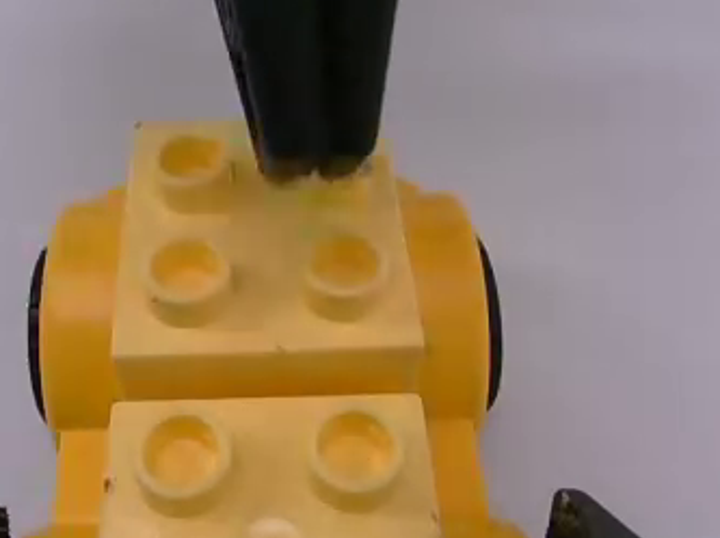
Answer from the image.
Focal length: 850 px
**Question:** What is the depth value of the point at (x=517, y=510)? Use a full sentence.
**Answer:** Seen from the camera, the point at (x=517, y=510) lies at a depth of 0.122 m.

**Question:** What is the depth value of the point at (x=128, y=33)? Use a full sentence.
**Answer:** Seen from the camera, the point at (x=128, y=33) lies at a depth of 0.182 m.

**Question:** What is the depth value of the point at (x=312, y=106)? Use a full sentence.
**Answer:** Seen from the camera, the point at (x=312, y=106) lies at a depth of 0.069 m.

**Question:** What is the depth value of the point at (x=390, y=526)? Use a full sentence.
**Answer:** Seen from the camera, the point at (x=390, y=526) lies at a depth of 0.079 m.

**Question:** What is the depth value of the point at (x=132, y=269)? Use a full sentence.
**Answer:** Seen from the camera, the point at (x=132, y=269) lies at a depth of 0.090 m.

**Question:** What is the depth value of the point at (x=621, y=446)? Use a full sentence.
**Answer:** Seen from the camera, the point at (x=621, y=446) lies at a depth of 0.129 m.

